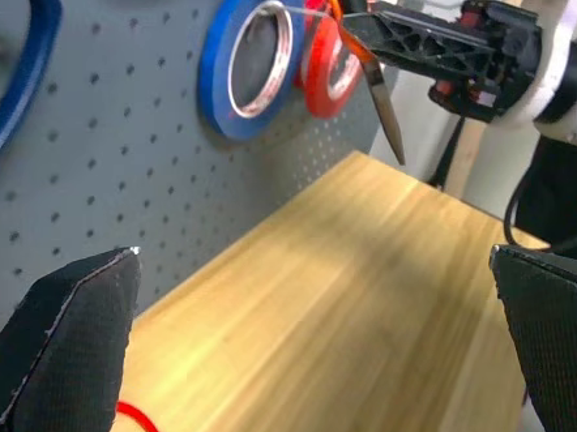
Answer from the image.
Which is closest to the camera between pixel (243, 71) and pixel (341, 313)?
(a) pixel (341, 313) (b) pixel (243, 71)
(b) pixel (243, 71)
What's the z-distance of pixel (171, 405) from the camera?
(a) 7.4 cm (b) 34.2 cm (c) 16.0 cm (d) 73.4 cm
(b) 34.2 cm
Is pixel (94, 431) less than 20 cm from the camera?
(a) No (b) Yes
(b) Yes
